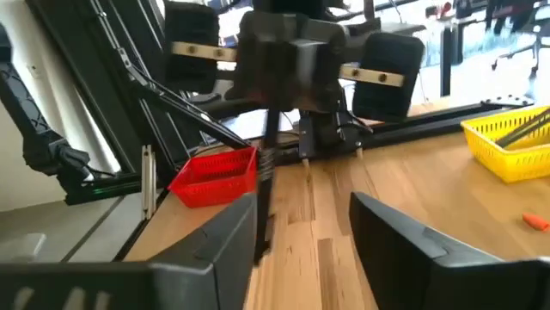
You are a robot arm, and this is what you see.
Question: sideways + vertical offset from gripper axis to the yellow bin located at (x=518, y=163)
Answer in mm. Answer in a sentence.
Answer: The in-plane displacement from the gripper axis to the yellow bin located at (x=518, y=163) amounts to 301 mm right and 81 mm down.

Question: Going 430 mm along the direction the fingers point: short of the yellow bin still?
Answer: No

